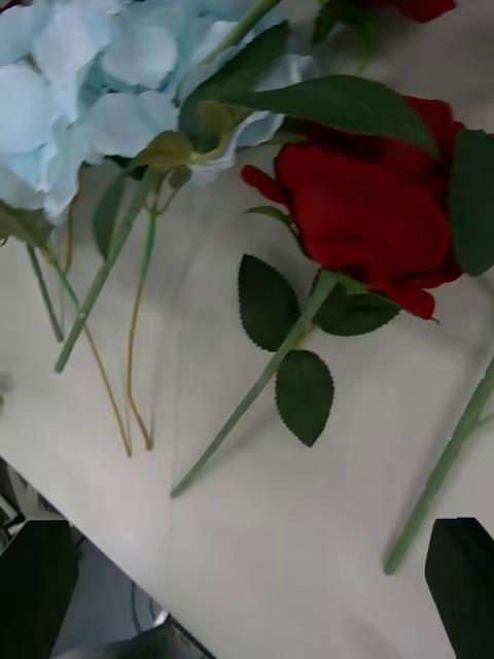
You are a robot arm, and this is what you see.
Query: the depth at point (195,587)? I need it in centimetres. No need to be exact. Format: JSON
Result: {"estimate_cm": 34}
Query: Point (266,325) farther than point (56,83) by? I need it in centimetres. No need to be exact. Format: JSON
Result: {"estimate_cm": 7}
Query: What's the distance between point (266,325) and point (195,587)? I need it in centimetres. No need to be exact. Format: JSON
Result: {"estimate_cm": 26}
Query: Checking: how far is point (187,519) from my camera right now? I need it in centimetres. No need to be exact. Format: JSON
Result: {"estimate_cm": 33}
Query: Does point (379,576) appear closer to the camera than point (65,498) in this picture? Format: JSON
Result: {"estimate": true}
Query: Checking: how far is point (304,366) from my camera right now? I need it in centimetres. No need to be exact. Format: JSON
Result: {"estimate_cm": 22}
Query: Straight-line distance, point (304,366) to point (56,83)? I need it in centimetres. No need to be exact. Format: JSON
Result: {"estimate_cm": 17}
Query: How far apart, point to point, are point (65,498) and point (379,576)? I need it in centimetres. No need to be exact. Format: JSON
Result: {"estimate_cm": 36}
